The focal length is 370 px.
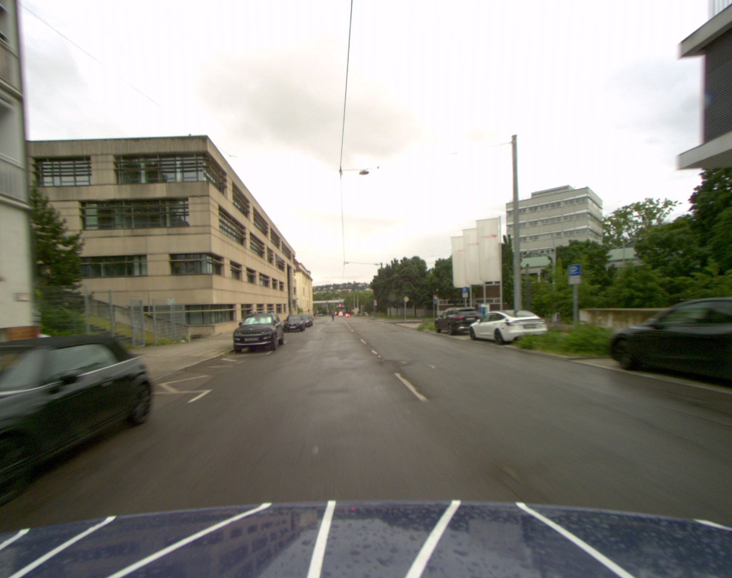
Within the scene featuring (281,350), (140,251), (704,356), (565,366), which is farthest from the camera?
(140,251)

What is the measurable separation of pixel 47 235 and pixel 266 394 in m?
13.9

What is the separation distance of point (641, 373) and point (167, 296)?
98.5 feet

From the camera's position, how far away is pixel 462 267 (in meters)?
33.3

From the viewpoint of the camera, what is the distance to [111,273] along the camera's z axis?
29.1m

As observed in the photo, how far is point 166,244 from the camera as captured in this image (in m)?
28.7

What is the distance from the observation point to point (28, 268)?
28.0 feet

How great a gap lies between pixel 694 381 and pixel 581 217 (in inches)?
3515

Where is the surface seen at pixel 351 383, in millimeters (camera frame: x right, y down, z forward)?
(-380, 2221, 8462)

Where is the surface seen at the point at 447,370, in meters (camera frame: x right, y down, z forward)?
(2.16, 2.23, 10.10)

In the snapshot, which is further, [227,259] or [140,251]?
[227,259]

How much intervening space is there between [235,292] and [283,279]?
34.2 m

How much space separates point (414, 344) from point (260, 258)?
117ft

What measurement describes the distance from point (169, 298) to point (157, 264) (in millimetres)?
2918

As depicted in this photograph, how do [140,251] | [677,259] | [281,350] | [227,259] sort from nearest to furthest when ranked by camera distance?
[281,350], [140,251], [227,259], [677,259]

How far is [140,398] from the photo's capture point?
17.5 ft

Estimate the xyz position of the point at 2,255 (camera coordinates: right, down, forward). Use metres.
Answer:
(-8.53, -0.81, 7.94)

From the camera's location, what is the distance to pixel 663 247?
48.1 m

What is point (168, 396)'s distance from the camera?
26.1 feet

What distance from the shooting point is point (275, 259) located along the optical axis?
2392 inches

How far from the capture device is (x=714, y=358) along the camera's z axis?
6.89 meters

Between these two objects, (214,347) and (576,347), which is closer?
(576,347)

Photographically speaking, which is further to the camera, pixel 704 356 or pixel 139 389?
pixel 704 356
